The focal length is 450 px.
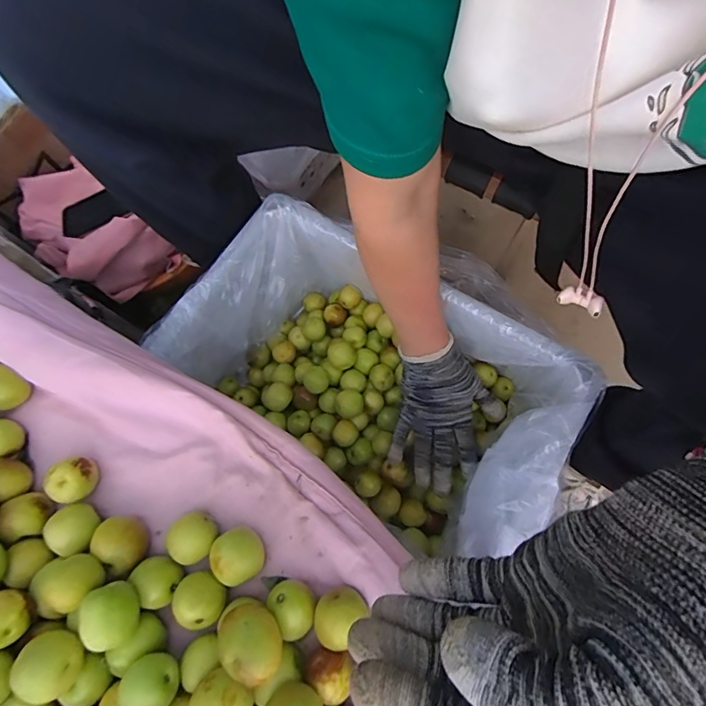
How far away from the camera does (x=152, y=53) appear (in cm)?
32.8

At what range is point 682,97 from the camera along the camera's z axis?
176 millimetres

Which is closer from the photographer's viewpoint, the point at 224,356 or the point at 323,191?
the point at 224,356

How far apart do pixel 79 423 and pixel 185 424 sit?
0.265 ft

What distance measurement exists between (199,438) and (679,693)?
297 mm

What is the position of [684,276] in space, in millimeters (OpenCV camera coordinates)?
(257, -59, 349)

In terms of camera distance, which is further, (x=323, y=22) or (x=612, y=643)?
(x=323, y=22)

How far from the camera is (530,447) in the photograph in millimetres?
423

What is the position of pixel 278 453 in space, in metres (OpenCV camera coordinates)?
(-0.056, 0.075, 0.335)

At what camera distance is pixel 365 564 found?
28.2 centimetres

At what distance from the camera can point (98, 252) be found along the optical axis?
0.595 metres

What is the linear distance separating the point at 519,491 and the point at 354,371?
0.797 feet

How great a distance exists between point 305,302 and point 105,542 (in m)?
0.411

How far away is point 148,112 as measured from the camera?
342mm

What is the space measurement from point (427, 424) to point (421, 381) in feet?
0.160

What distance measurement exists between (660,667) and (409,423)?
1.337 feet

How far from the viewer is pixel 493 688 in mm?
119

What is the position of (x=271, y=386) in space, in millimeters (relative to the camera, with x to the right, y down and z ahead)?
(-102, 42, 565)

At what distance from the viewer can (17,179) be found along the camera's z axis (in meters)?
0.692

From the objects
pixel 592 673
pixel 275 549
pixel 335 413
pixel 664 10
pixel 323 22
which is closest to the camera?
pixel 592 673

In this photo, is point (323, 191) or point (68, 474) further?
point (323, 191)

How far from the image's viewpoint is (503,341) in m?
0.476

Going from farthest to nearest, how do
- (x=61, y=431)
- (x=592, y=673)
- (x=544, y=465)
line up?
(x=544, y=465)
(x=61, y=431)
(x=592, y=673)
